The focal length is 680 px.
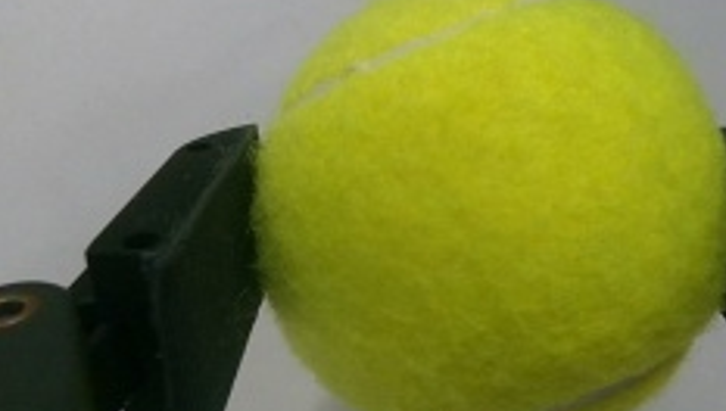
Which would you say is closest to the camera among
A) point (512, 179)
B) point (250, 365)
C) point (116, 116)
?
point (512, 179)

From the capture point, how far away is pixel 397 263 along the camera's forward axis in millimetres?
85

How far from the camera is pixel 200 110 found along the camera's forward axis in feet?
0.701

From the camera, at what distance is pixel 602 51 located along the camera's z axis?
0.085 m

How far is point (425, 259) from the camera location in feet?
0.273

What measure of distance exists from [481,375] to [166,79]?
16.6 cm

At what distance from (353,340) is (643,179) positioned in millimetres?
44

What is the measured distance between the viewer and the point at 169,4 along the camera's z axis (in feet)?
0.779

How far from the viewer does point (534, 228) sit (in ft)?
0.260

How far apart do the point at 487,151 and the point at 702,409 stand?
13.1 cm

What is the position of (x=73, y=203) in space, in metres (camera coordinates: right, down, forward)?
(-0.077, 0.000, 0.193)

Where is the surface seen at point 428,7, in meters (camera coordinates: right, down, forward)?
(0.009, -0.026, 0.091)

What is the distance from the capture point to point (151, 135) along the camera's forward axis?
20.7 cm

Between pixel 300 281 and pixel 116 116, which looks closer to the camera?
pixel 300 281

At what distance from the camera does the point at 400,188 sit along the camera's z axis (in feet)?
0.276

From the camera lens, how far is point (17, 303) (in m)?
0.079

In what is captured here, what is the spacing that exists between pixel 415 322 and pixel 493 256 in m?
0.014

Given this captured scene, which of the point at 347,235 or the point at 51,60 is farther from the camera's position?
the point at 51,60

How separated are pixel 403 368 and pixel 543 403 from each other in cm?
1.9

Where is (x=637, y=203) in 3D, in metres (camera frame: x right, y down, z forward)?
(0.034, 0.000, 0.081)

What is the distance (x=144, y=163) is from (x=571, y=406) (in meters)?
0.150

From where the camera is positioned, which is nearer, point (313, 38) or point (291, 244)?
point (291, 244)

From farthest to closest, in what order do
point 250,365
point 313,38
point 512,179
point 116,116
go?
point 313,38
point 116,116
point 250,365
point 512,179
